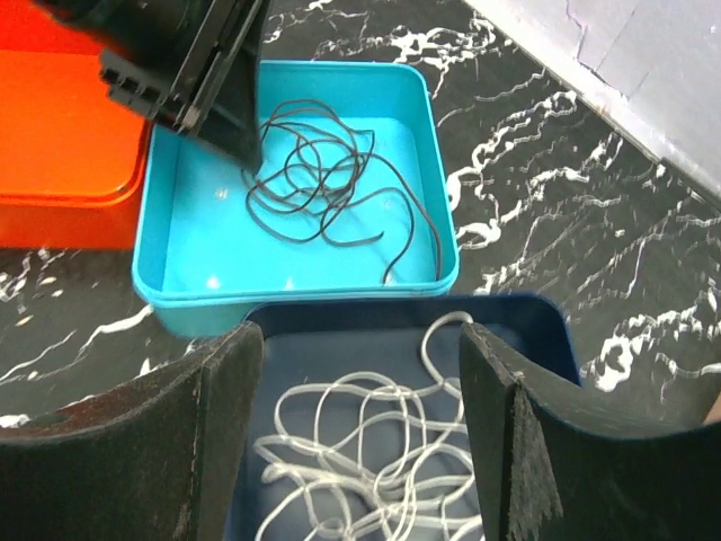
Tell me how much farther the gripper must advance to line up with the orange tray at (25, 151). Report lengths in centimetres. Just the number. 21.8
Tell me how much farther the gripper must advance to line up with the navy tray at (334, 338). Report lengths in centimetres. Just the number. 8.8
Is the navy tray at (334, 338) leftward or rightward of the gripper? left
Work out how far left or right the orange tray at (25, 151) is from the claw. Report lengths in centimetres. Just the number. Use signs: + is right. -25.1
